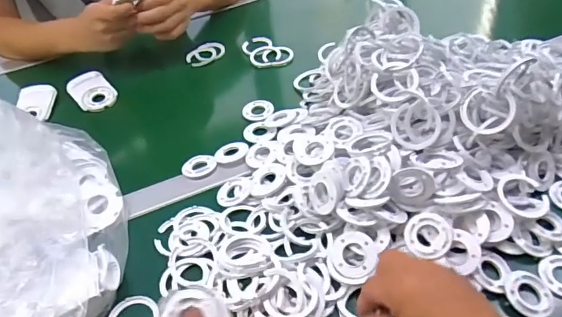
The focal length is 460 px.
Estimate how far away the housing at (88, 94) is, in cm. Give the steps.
Edges: (76, 77), (104, 109)
Actual size ≈ 6.8 cm
Size in the image = √((104 - 76)² + (109 - 77)²) = 43 px
Distance from the camera = focal length × actual size / size in the image = 460 × 6.8 / 43 = 72.7 cm
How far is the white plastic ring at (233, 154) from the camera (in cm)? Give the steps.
Edges: (215, 159), (248, 146)
Actual size ≈ 4.6 cm
Size in the image = √((248 - 215)² + (159 - 146)²) = 35 px
Distance from the camera = focal length × actual size / size in the image = 460 × 4.6 / 35 = 60.5 cm
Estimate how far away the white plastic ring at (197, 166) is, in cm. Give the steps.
Edges: (181, 171), (216, 161)
Actual size ≈ 4.7 cm
Size in the image = √((216 - 181)² + (171 - 161)²) = 36 px
Distance from the camera = focal length × actual size / size in the image = 460 × 4.7 / 36 = 60.1 cm
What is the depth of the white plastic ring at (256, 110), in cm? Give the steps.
Edges: (242, 115), (273, 105)
Actual size ≈ 4.7 cm
Size in the image = √((273 - 242)² + (115 - 105)²) = 33 px
Distance from the camera = focal length × actual size / size in the image = 460 × 4.7 / 33 = 65.5 cm
